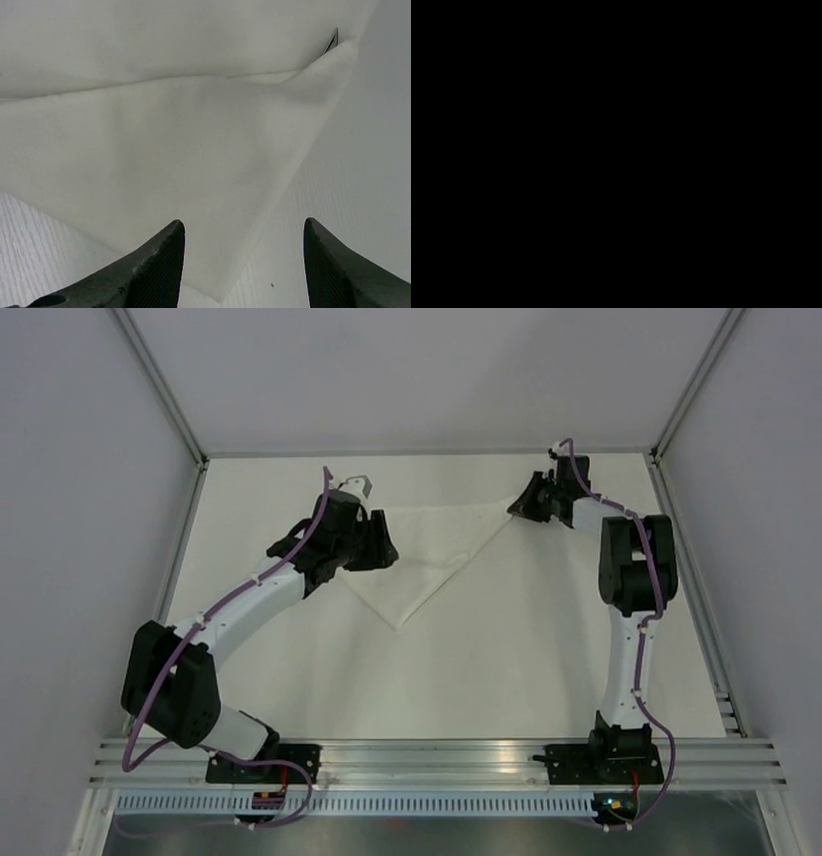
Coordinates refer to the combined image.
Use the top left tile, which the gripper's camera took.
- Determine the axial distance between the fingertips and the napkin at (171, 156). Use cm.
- around 10.5 centimeters
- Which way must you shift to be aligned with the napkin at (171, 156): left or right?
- left
